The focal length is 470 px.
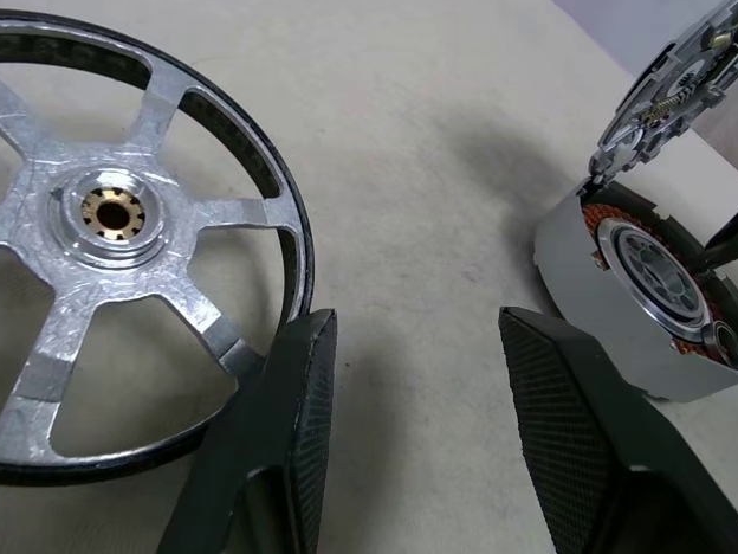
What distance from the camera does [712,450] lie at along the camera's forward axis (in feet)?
0.571

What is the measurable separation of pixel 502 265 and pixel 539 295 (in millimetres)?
19

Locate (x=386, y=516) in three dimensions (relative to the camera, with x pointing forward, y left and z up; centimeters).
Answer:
(10.0, -0.4, -5.2)

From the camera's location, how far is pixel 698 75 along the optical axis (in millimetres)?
181

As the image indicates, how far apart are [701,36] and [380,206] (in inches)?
4.49

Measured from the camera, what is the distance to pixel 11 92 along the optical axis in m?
0.078

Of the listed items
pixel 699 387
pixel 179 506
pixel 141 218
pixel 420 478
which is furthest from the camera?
pixel 699 387

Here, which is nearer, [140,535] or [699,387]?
[140,535]

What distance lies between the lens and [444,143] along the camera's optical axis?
216 millimetres

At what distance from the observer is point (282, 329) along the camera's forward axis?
3.97 inches

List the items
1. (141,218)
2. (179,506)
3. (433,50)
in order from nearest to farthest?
1. (179,506)
2. (141,218)
3. (433,50)

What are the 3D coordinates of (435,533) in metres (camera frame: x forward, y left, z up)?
(0.103, -0.015, -0.057)

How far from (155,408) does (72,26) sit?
0.249ft

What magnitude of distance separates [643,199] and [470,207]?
85mm

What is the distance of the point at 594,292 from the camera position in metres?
0.162

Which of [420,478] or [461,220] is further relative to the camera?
[461,220]

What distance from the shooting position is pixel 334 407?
0.110m

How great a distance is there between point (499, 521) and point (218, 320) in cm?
8.2

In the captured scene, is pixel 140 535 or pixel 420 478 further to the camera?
pixel 420 478

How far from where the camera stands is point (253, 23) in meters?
0.199

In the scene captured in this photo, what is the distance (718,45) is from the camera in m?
0.166

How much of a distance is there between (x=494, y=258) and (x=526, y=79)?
20.6cm

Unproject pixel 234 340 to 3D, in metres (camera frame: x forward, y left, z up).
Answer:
(0.089, 0.026, -0.012)
